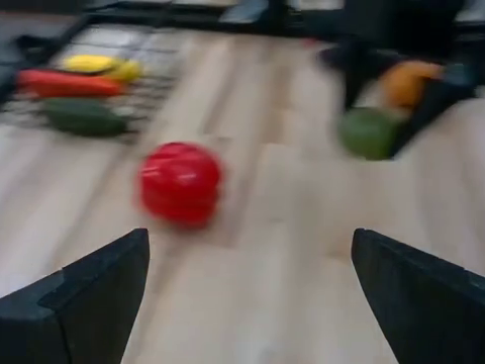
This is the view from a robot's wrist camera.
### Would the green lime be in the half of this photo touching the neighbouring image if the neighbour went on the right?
Yes

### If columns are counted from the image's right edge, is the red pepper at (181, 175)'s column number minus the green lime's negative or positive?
Positive

